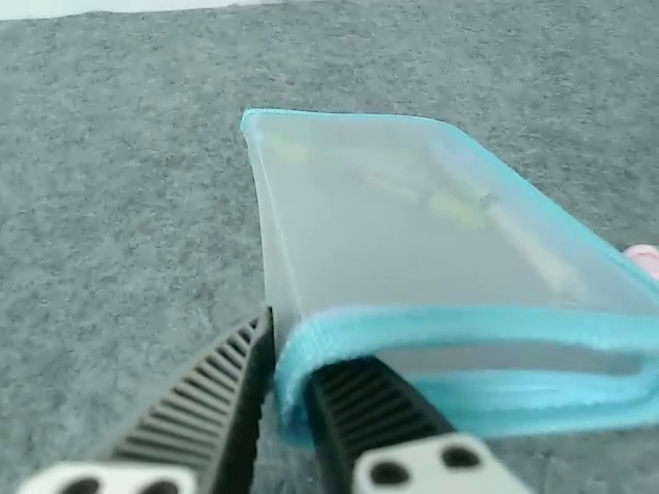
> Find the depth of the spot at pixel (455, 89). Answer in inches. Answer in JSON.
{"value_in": 13}
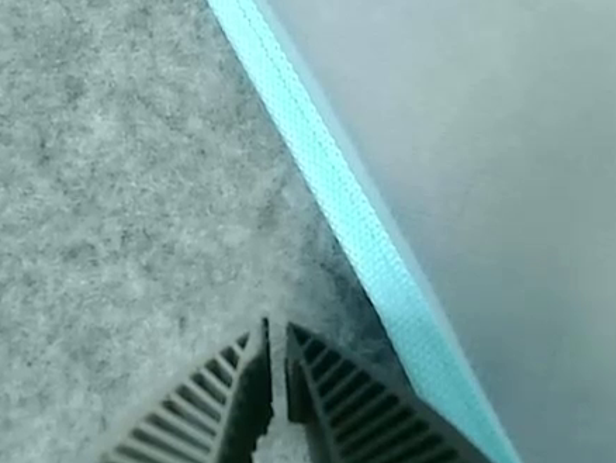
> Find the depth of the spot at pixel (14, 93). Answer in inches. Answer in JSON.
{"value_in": 7}
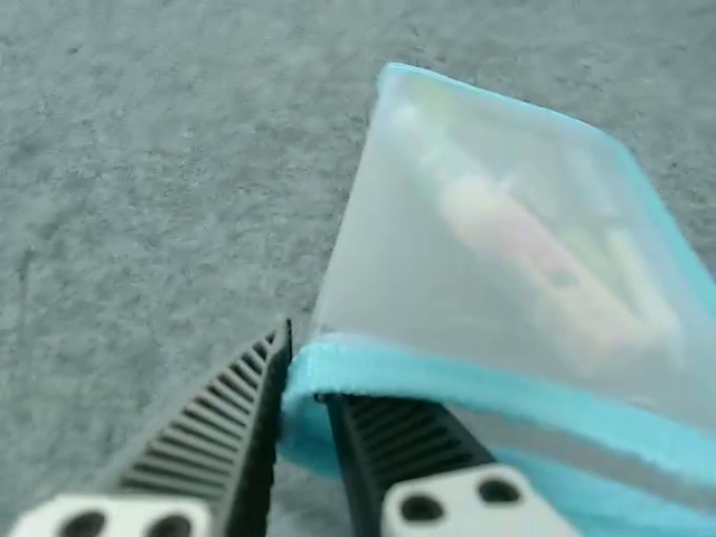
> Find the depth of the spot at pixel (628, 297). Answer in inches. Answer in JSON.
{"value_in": 8}
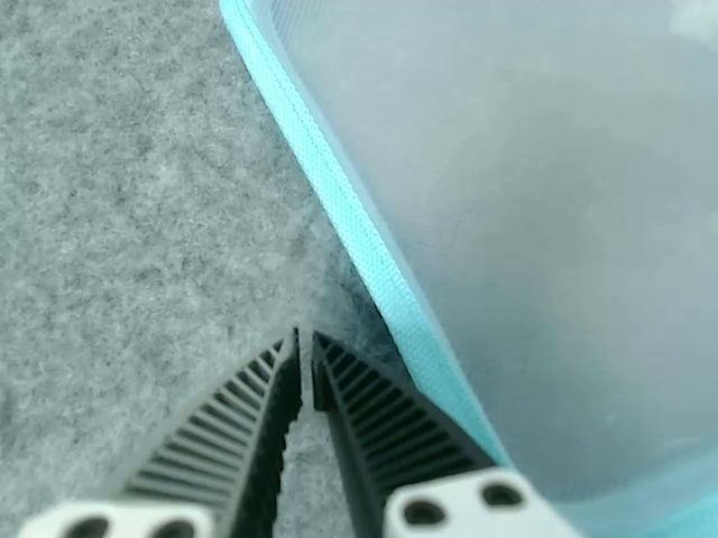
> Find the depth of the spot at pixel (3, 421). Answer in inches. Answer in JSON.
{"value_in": 6}
